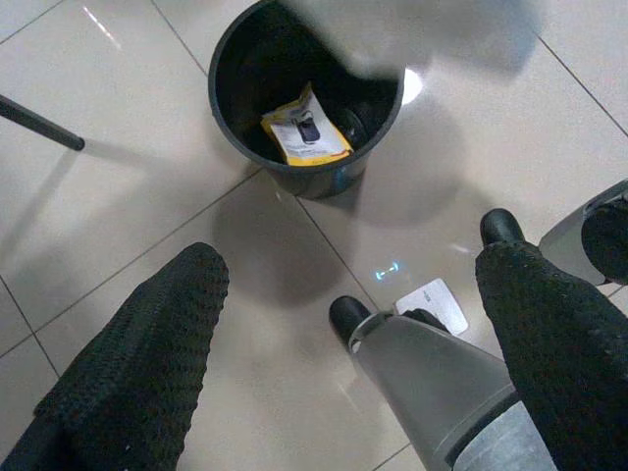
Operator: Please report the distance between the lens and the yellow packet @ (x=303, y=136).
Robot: The yellow packet @ (x=303, y=136) sits about 65.2 cm away.
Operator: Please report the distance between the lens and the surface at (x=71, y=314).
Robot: The surface at (x=71, y=314) sits about 71.7 cm away.
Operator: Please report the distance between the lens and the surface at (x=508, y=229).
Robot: The surface at (x=508, y=229) sits about 67.7 cm away.
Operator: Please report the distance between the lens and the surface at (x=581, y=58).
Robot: The surface at (x=581, y=58) sits about 73.0 cm away.
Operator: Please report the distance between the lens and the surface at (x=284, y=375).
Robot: The surface at (x=284, y=375) sits about 67.7 cm away.
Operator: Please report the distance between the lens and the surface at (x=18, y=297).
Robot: The surface at (x=18, y=297) sits about 72.5 cm away.
